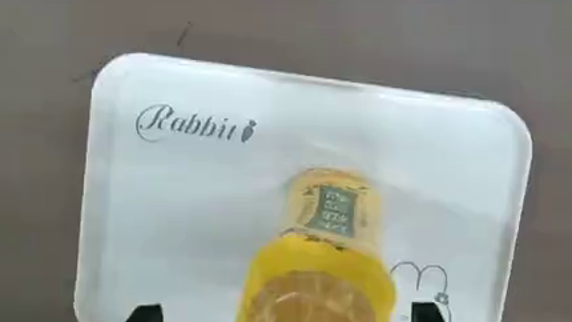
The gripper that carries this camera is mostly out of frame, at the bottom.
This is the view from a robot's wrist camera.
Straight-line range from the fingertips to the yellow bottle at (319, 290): 3.4 cm.
